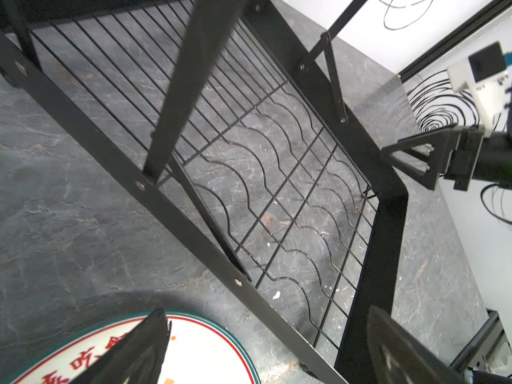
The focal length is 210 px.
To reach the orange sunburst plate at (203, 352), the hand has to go left.
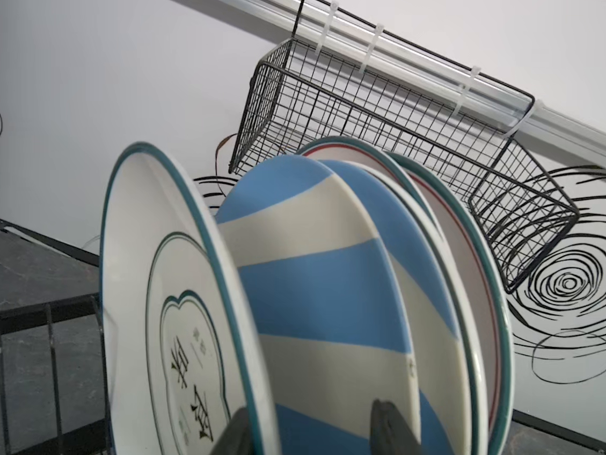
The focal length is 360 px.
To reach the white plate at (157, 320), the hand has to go left.
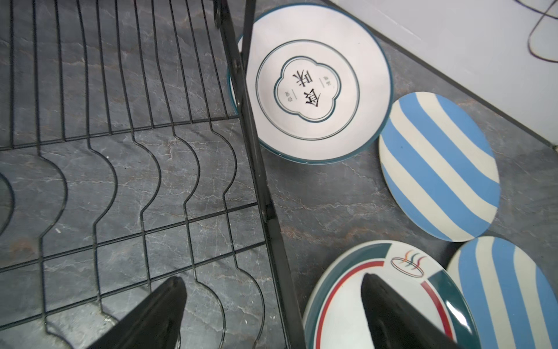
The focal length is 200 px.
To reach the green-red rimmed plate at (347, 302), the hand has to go right.
